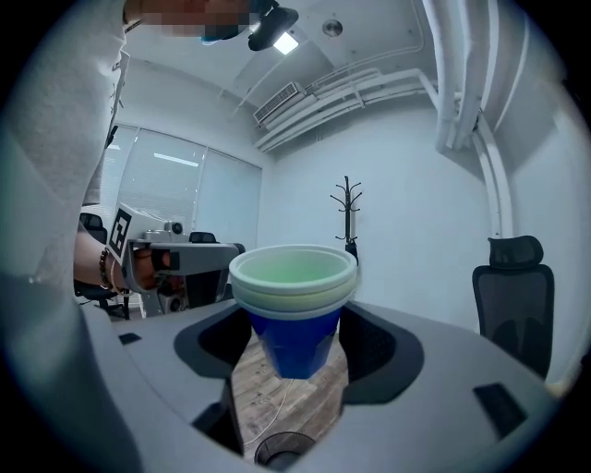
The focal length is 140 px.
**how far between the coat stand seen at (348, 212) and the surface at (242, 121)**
Measured point to point, the coat stand seen at (348, 212) and the surface at (242, 121) are 257 cm apart.

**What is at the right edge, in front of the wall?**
It is a black office chair with a headrest.

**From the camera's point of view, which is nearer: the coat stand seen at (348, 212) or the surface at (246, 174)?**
Comparing how far the coat stand seen at (348, 212) and the surface at (246, 174) are from the camera, the nearer is the coat stand seen at (348, 212).

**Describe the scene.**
A gripper holds a stack of plastic cups, blue at the bottom and pale green inside, above a wood-look floor. Behind it is a white-walled office with dark chairs, frosted glass panels and pipes along the ceiling. On the left, a person's hand holds another grey device with a black-and-white marker.

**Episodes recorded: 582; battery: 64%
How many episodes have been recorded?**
582 episodes

